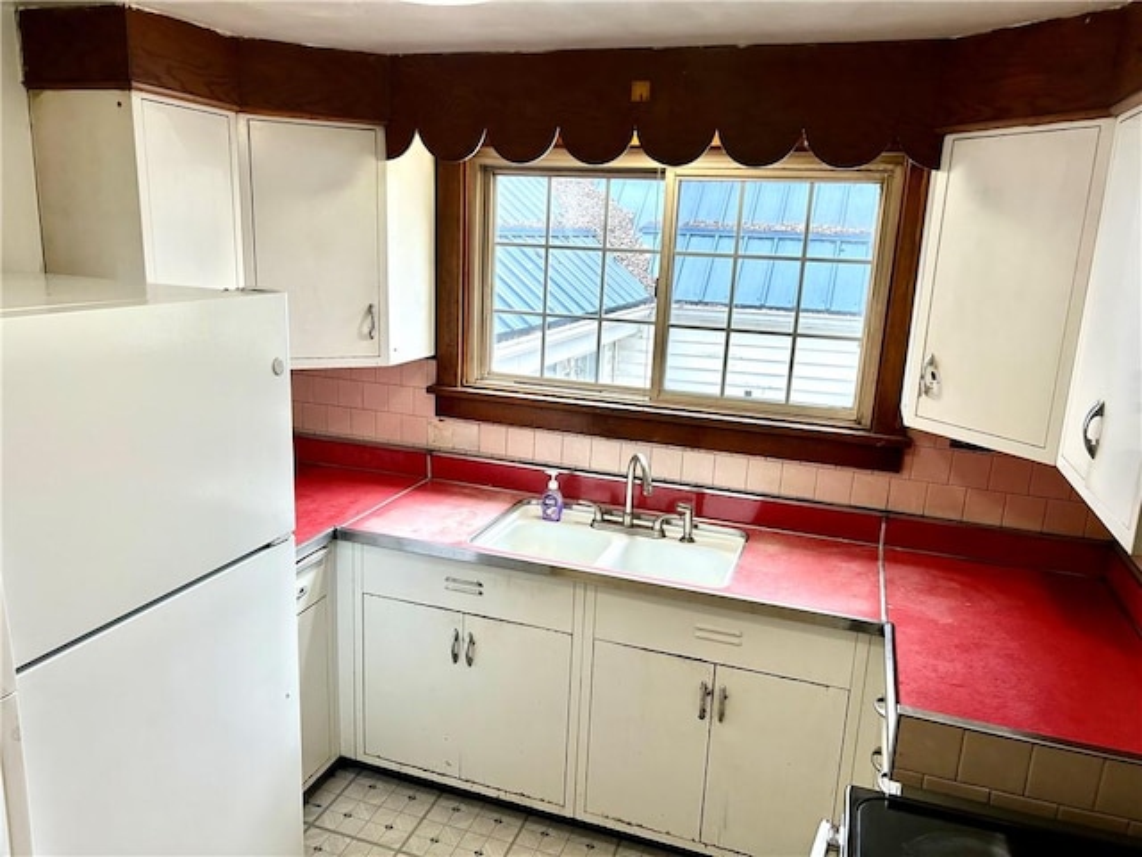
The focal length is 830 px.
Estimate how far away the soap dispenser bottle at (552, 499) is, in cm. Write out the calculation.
Edges: (549, 469), (553, 521)
True size ≈ 16.6 cm
Apparent size = √((553 - 549)² + (521 - 469)²) = 52 px
Distance from the camera = focal length × true size / apparent size = 830 × 16.6 / 52 = 265.0 cm
